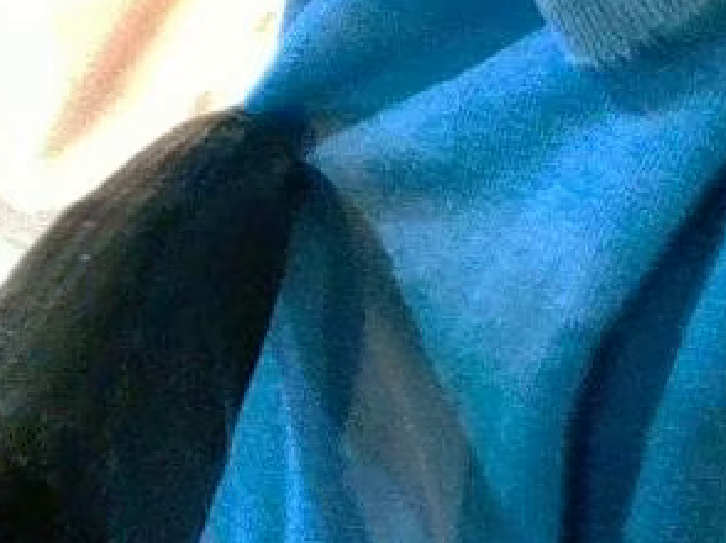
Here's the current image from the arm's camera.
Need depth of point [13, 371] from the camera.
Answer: 6.7 centimeters
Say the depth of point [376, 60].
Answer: 9.1 centimeters
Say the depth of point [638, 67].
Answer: 7.7 centimeters
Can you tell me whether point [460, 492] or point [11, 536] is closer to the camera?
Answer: point [11, 536]
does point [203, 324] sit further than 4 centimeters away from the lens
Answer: yep
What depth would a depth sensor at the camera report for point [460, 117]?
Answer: 8.6 centimeters
